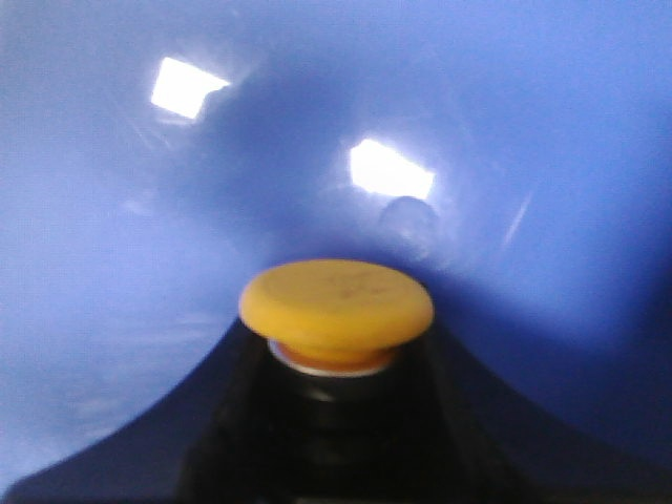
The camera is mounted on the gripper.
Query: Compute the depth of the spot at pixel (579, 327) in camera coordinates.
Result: 0.133 m
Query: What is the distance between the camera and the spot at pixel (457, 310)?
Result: 0.131 m
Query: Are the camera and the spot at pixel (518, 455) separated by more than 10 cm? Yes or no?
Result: no
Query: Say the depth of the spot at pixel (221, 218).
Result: 0.123 m
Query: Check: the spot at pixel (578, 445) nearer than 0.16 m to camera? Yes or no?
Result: yes
